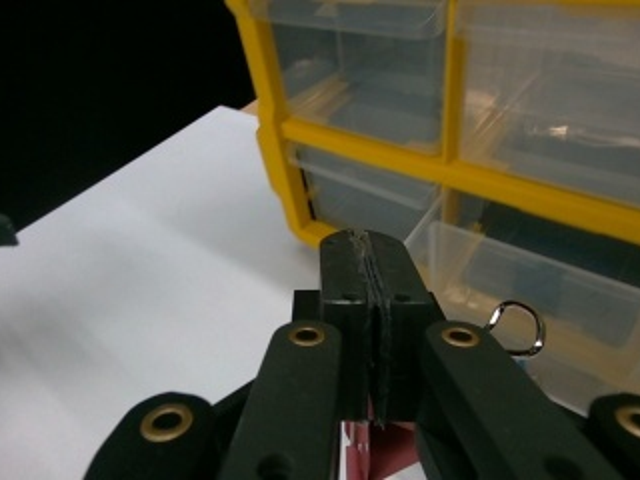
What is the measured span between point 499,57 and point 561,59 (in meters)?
0.025

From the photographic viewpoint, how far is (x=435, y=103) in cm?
21.7

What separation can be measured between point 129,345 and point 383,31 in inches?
11.24

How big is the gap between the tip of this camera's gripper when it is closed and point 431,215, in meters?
0.134

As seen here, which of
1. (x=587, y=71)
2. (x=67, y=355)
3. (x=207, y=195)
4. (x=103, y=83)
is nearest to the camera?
(x=587, y=71)

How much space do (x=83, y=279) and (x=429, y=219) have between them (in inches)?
12.80

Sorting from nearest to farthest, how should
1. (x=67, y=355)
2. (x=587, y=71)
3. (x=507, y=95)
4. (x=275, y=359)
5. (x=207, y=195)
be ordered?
(x=275, y=359), (x=587, y=71), (x=507, y=95), (x=67, y=355), (x=207, y=195)

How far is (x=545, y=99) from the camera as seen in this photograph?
0.182 metres

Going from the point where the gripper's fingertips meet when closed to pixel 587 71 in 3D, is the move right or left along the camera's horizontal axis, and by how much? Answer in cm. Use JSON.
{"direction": "right", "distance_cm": 9.3}

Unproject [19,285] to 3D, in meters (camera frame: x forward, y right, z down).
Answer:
(0.406, -0.283, 0.042)

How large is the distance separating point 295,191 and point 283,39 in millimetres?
114

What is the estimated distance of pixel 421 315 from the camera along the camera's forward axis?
0.079 metres

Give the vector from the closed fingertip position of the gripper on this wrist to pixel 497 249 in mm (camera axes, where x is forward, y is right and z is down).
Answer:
(105, 80, -2)

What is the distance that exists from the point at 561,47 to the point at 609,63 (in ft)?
0.059

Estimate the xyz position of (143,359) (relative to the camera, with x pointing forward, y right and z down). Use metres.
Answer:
(0.324, -0.132, 0.089)

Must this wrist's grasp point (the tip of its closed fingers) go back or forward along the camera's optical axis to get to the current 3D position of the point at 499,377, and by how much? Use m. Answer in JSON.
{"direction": "back", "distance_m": 0.052}

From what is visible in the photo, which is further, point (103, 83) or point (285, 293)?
point (103, 83)

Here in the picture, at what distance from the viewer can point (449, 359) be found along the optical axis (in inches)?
2.56

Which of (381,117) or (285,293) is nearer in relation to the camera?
(381,117)

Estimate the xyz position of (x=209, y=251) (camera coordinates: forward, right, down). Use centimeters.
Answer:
(39.7, -10.1, 1.0)

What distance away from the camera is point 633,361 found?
0.686ft

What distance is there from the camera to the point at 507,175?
219 mm

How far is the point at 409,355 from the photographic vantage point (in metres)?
0.080

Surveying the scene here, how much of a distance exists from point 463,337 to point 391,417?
0.023 m

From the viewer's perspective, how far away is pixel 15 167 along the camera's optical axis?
0.829 meters

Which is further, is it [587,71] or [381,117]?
[381,117]

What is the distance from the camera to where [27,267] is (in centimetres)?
42.4
